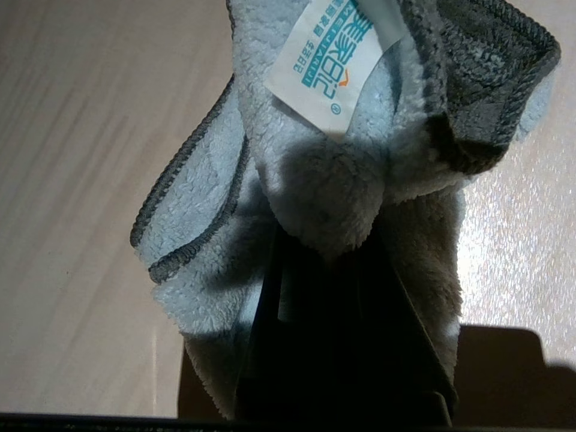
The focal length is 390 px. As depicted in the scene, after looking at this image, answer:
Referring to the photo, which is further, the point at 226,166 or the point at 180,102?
the point at 180,102

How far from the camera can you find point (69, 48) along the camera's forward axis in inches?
5.77

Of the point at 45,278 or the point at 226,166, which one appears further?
the point at 45,278

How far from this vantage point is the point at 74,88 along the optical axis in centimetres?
14.6

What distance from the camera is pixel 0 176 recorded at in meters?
0.154

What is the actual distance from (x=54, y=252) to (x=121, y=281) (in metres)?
0.028

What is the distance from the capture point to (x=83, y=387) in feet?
0.489

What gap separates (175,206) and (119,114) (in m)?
0.050

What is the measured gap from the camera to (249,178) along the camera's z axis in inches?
4.62

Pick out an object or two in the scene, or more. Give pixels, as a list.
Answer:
- cloth (318, 179)

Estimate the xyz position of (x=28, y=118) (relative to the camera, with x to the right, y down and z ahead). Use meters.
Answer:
(-0.100, -0.038, 0.151)

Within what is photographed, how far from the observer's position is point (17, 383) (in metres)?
0.152

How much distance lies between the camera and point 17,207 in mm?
151

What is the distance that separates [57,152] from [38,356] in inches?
3.14

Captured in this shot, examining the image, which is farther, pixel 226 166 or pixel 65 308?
pixel 65 308

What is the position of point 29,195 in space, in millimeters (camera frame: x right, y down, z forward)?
(-100, -8, 150)

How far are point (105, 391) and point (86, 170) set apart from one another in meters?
0.085

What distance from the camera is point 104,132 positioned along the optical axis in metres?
0.143
